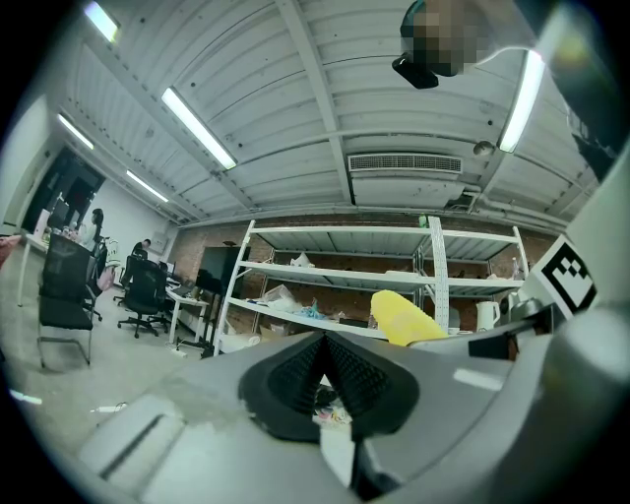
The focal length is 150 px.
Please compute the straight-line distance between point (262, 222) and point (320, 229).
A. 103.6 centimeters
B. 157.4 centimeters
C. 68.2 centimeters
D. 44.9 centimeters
B.
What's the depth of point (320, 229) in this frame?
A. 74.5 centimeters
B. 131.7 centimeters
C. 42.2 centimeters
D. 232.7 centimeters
B.
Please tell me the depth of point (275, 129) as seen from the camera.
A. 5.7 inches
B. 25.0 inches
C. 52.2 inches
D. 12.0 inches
C.
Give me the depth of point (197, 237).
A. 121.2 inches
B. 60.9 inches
A.
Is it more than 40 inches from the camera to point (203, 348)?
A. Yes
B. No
A.
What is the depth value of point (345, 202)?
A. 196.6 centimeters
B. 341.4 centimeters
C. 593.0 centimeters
A.
